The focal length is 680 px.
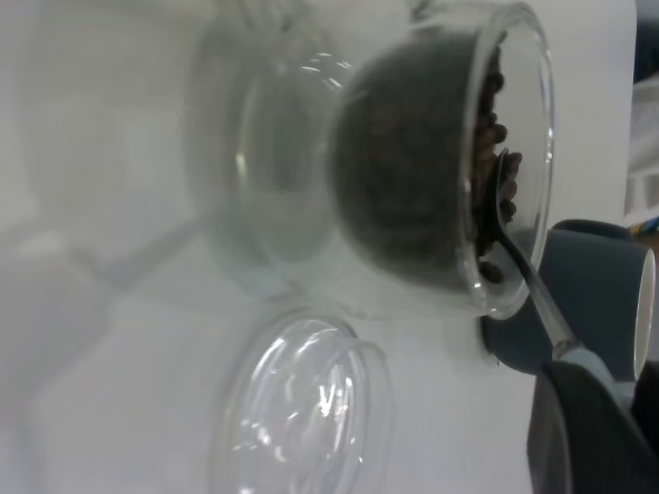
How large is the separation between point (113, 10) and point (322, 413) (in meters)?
0.166

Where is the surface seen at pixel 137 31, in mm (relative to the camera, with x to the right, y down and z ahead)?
(-49, -55, 177)

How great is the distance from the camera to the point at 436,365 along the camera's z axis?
1.211 ft

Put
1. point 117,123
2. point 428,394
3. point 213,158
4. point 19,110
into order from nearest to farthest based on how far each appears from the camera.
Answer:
point 19,110 → point 117,123 → point 213,158 → point 428,394

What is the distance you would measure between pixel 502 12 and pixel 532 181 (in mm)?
66

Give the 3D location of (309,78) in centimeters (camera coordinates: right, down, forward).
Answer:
(-0.7, -5.8, 23.5)

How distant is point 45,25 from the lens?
0.509ft

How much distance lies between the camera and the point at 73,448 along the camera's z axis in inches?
6.76

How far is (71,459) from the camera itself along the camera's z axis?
172 mm

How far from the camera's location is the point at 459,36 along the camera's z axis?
0.179 m

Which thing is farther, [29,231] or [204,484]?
[204,484]

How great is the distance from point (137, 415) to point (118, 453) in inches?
0.42

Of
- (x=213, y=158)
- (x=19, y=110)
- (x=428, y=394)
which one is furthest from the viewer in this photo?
(x=428, y=394)

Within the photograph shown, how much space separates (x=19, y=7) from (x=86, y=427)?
0.329 feet

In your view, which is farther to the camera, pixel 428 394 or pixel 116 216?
pixel 428 394

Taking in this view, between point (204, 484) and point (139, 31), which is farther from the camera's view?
point (204, 484)

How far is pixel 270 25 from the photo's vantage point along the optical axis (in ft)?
0.724

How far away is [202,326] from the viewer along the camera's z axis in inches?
8.16

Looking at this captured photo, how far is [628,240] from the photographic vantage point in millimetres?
440

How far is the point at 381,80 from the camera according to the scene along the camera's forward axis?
188 mm

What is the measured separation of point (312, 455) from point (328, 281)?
0.226 feet

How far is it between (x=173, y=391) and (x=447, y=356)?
0.215 metres

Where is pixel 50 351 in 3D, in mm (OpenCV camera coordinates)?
(-66, 25, 164)
